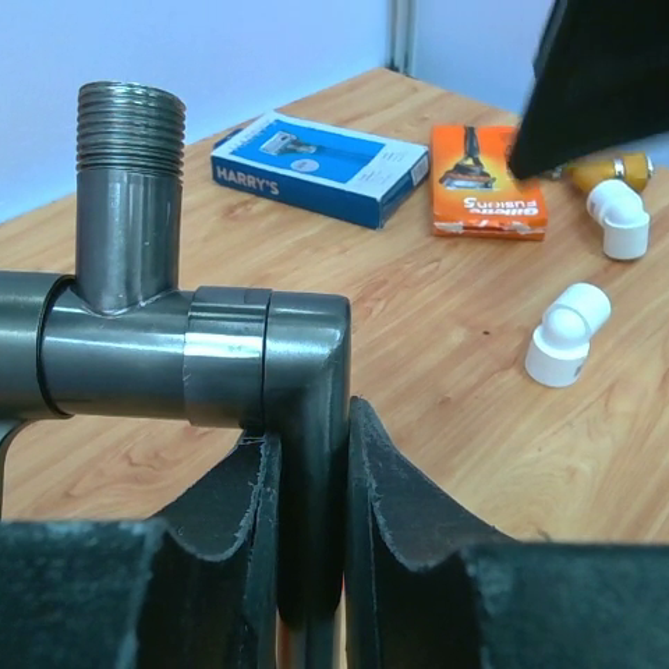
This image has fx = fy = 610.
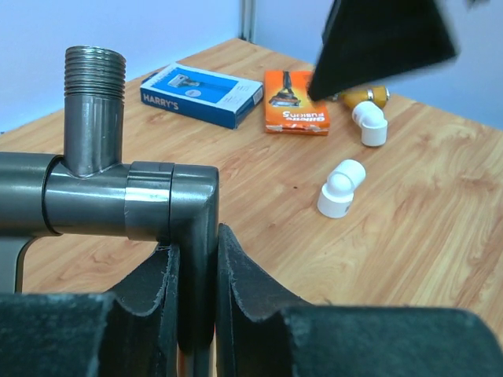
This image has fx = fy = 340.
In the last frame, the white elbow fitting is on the right.
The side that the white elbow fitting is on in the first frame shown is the right.
